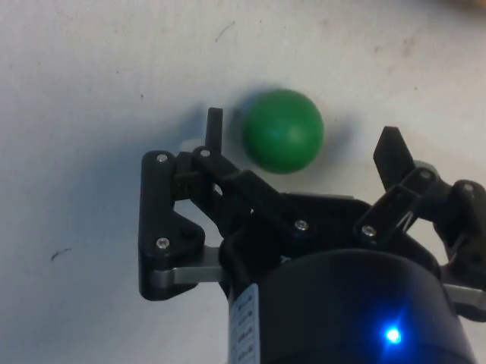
Prompt: Could a parallel gripper set to 1.2 in close around the ball? Answer in JSON.
Response: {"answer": false}

Prompt: Depth of the ball from the viewer? Give it in inches. Answer in JSON.
Response: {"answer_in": 8.8}

